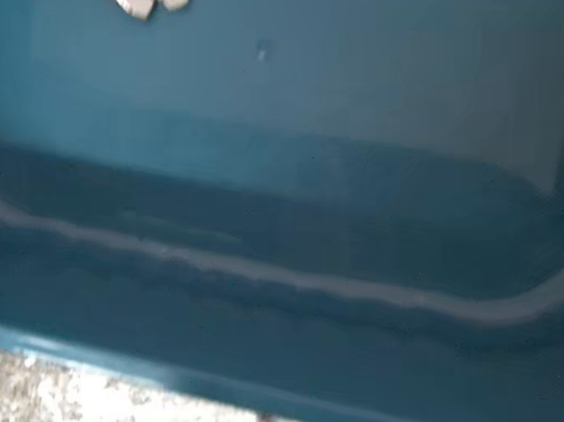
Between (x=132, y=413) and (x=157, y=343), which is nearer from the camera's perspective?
(x=157, y=343)

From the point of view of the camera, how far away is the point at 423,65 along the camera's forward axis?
0.18 m

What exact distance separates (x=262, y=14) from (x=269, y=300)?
84 millimetres

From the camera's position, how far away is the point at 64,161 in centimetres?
18.3

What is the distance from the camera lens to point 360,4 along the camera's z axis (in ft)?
0.58

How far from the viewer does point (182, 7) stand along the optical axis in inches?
7.05

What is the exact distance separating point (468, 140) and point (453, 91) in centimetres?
1.4

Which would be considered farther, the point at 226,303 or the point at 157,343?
the point at 226,303

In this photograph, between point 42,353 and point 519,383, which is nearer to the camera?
point 42,353

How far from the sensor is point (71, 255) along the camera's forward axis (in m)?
0.18

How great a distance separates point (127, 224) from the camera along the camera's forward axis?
0.18m

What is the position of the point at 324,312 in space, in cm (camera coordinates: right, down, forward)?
(1.2, 2.9, 17.3)

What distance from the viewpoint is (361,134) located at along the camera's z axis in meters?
0.18

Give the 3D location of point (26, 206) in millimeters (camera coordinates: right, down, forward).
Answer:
(-89, -1, 182)

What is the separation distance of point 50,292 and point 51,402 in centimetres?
6.5

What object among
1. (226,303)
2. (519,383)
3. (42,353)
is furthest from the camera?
(226,303)

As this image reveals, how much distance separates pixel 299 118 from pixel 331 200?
0.085ft

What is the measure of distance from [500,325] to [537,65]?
72mm

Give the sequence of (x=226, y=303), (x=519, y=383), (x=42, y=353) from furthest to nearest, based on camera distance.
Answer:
(x=226, y=303)
(x=519, y=383)
(x=42, y=353)

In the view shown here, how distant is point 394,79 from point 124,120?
87mm

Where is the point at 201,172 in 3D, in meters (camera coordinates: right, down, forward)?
(-0.027, -0.012, 0.181)

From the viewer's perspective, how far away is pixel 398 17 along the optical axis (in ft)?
0.58

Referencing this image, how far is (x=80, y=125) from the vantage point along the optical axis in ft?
0.60
